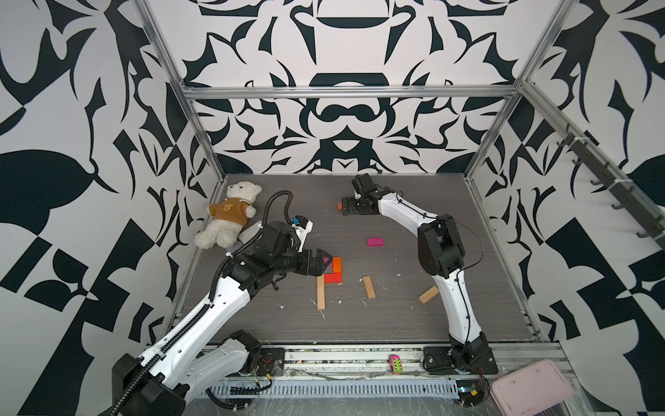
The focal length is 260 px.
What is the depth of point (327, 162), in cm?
123.0
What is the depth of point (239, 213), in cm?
98.4
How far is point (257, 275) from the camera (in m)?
0.52
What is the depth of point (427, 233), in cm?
60.1
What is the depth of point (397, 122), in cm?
107.4
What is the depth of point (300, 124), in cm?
107.3
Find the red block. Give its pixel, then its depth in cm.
(335, 277), 91.3 cm
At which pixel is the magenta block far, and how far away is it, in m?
(371, 241), 1.000 m
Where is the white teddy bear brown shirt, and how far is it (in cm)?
(230, 215), 99.6 cm
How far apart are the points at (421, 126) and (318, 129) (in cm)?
42.6
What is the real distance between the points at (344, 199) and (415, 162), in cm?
47.1
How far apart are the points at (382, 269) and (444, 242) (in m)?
0.34
